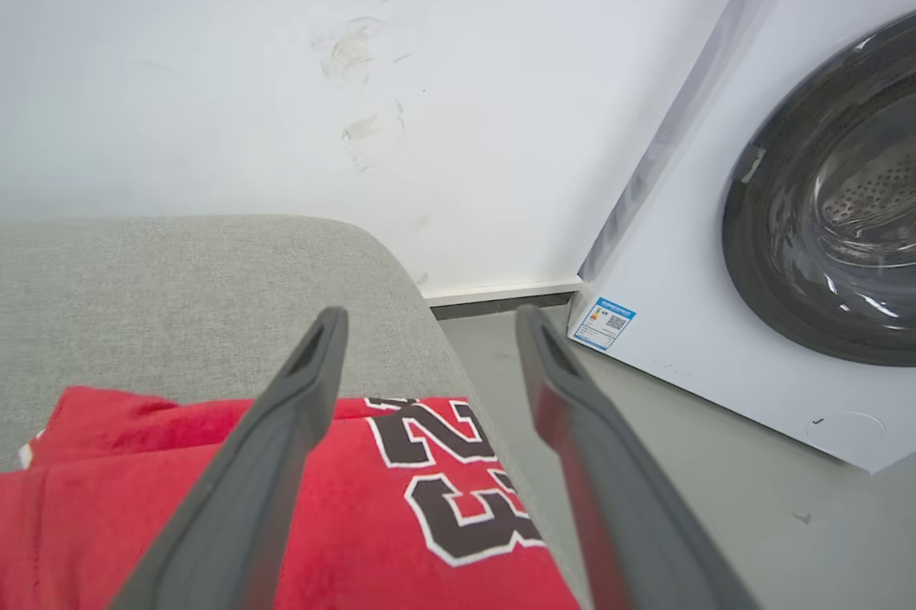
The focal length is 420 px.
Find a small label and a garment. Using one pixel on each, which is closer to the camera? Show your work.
Small label: pixel (603, 323), depth ~ 81.9 cm
Garment: pixel (73, 524), depth ~ 13.7 cm
Comparison: 13.7 < 81.9
Closer: garment
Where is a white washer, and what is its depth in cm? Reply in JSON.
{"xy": [738, 359], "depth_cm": 73.3}
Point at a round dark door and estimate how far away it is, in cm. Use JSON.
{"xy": [869, 205], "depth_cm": 51.5}
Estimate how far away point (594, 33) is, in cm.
55.8
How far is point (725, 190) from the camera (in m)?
0.605
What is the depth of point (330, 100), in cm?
49.6
